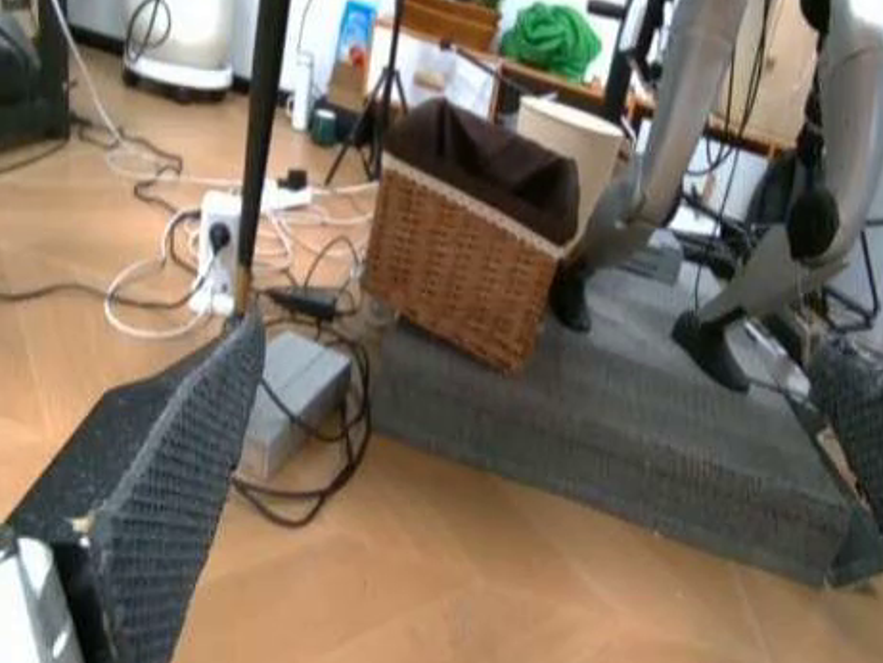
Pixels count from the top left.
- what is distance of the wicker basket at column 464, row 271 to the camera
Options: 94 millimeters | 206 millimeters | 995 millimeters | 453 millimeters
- 995 millimeters
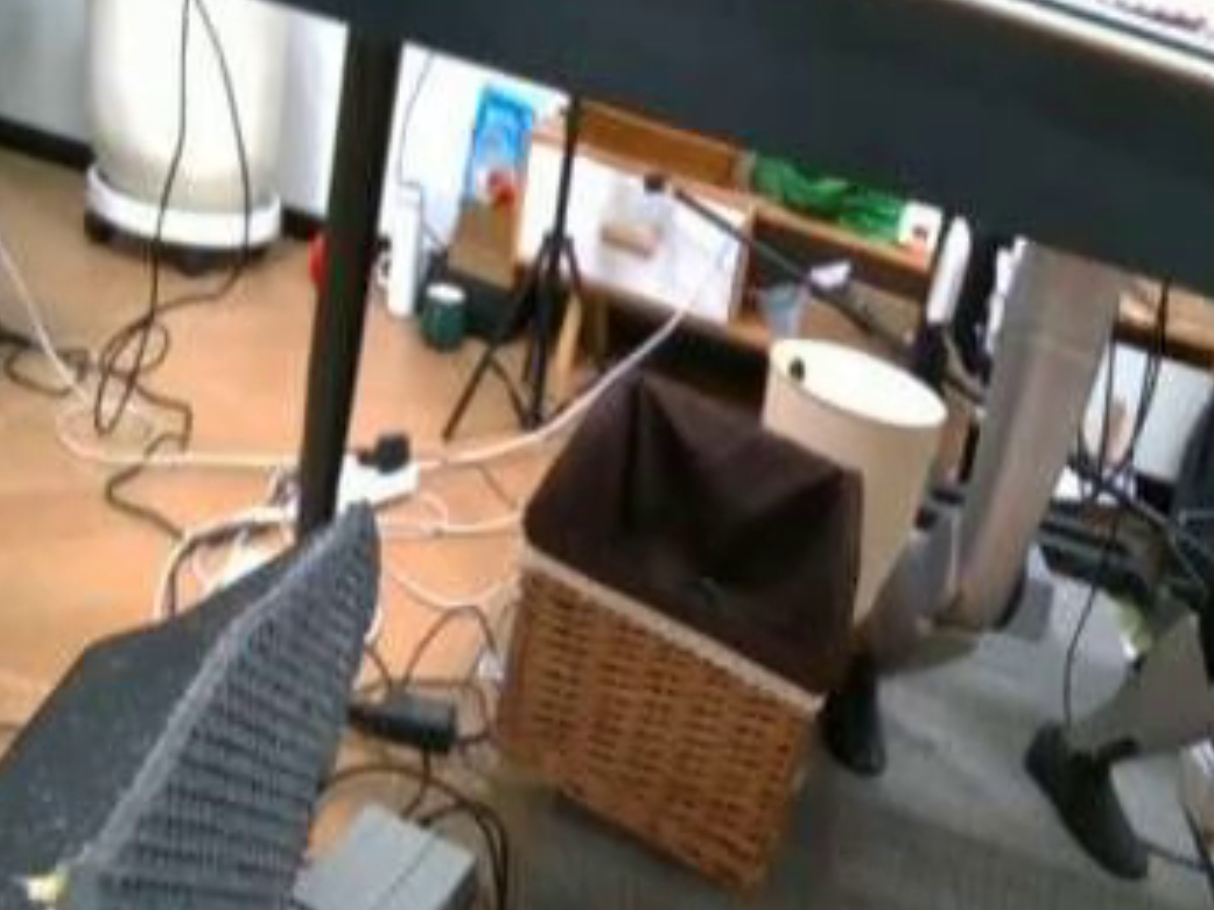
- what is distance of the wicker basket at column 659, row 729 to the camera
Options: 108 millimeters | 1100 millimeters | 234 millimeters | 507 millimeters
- 1100 millimeters
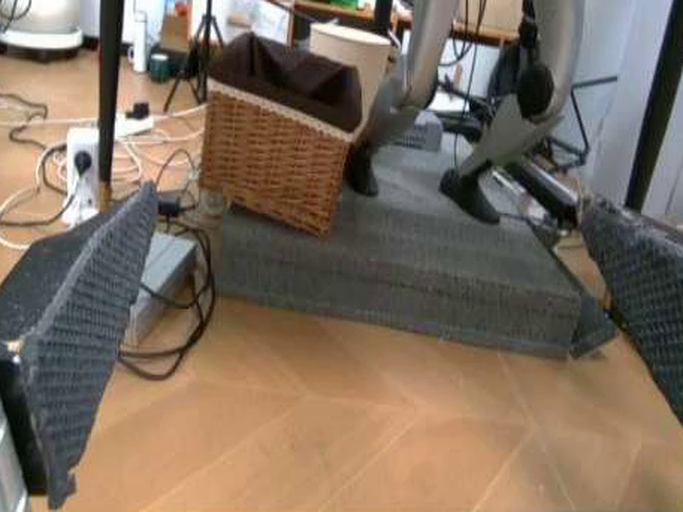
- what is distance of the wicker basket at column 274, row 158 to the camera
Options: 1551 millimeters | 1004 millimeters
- 1004 millimeters
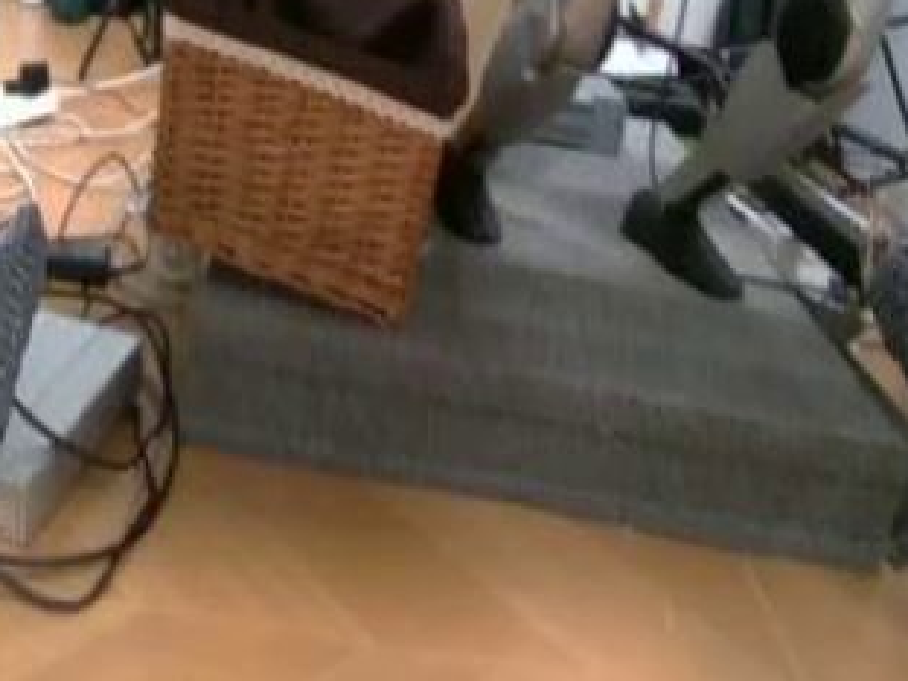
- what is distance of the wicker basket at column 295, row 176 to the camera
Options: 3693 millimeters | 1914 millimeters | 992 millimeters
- 992 millimeters
